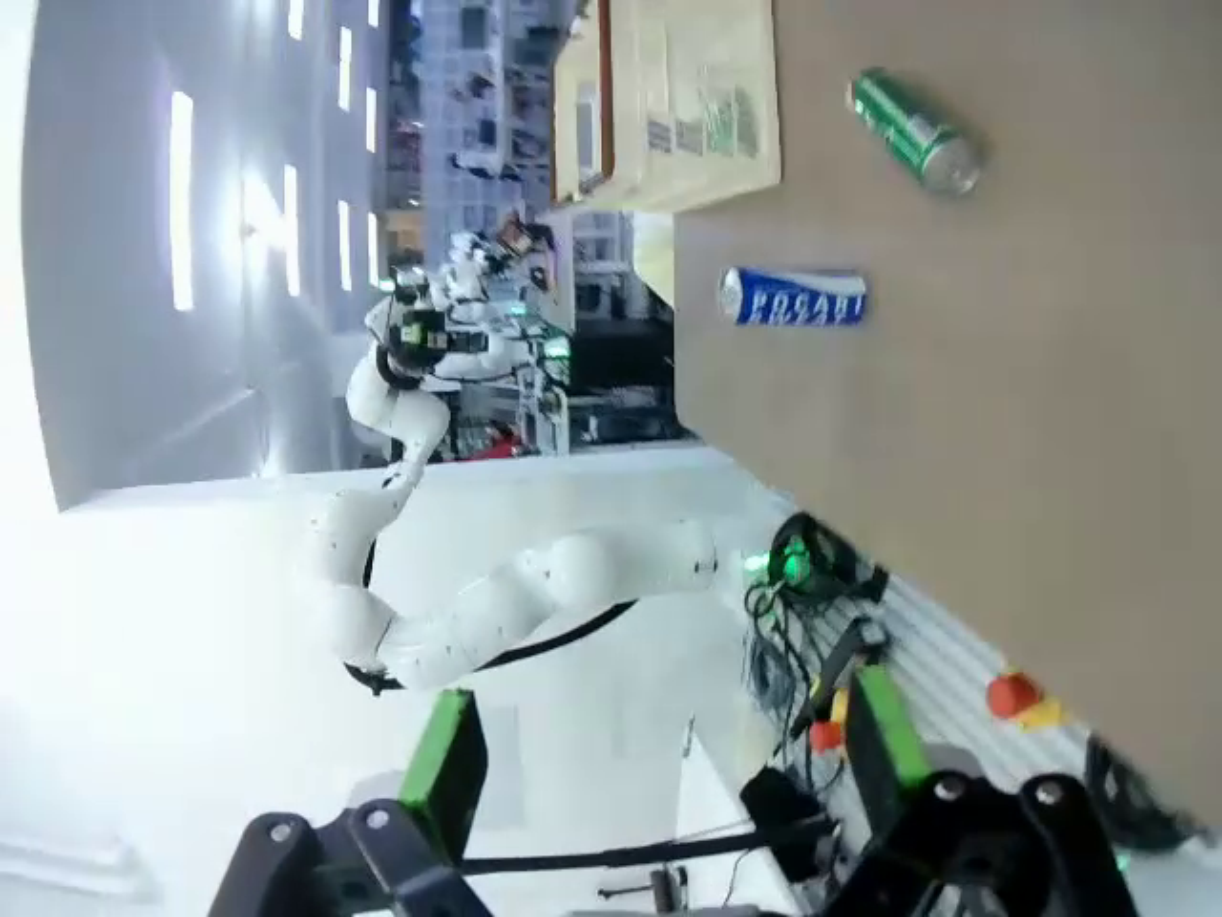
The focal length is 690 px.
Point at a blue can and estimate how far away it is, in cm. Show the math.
Pixel: (793, 297)
Edges: (792, 325), (794, 273)
Size in pixels = √((794 - 792)² + (325 - 273)²) = 52 px
Actual size ≈ 4.7 cm
Depth = focal length × actual size / size in pixels = 690 × 4.7 / 52 = 62.4 cm
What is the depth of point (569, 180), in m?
0.979
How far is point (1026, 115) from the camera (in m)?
0.360
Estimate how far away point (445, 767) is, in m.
0.112
